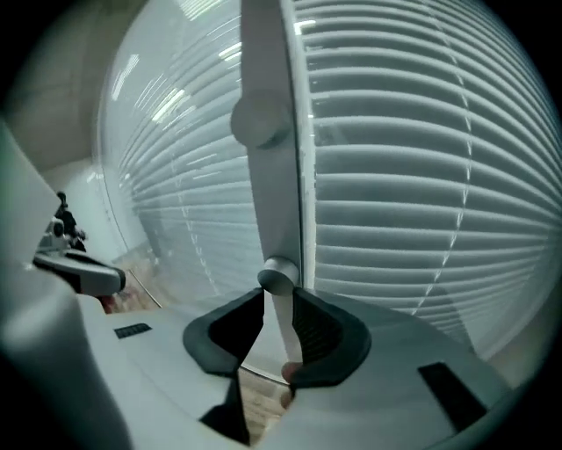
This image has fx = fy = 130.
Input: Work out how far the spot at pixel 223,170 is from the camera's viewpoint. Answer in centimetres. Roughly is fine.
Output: 14 cm
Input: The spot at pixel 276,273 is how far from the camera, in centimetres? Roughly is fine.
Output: 10 cm
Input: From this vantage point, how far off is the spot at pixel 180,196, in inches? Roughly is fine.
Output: 7 in
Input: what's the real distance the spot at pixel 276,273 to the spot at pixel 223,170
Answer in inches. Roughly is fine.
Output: 5 in
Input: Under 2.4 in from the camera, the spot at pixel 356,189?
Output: no
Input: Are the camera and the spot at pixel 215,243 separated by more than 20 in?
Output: no
